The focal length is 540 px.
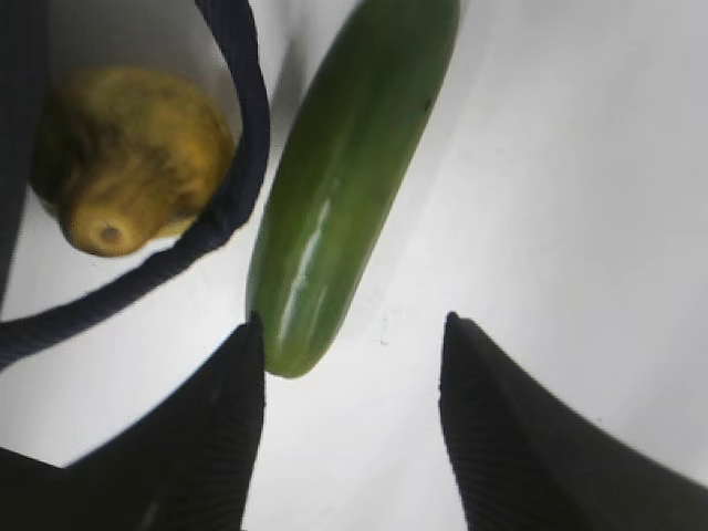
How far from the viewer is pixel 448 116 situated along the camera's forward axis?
0.798 feet

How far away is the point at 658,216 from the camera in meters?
0.25

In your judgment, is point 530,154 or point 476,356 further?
point 530,154

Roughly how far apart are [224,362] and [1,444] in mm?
287

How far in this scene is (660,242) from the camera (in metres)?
0.25

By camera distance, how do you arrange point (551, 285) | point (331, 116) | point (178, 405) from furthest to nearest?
point (551, 285) > point (331, 116) > point (178, 405)

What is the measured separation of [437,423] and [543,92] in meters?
0.17

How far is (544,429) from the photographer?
77mm

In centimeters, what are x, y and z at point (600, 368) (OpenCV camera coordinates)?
(12.2, 6.2, 27.4)

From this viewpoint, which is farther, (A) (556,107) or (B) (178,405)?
(A) (556,107)

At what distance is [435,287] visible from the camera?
0.27 metres

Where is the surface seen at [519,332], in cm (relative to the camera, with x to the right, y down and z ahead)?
(8.1, 4.3, 27.0)

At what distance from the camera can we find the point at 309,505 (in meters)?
0.31

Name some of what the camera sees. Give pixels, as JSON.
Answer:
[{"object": "cucumber", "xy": [355, 166]}, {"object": "yellow pear", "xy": [134, 154]}]

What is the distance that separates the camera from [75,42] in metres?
0.24

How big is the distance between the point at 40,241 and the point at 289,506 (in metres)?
0.20

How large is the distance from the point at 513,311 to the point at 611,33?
0.13 meters

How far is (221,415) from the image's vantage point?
0.09 metres
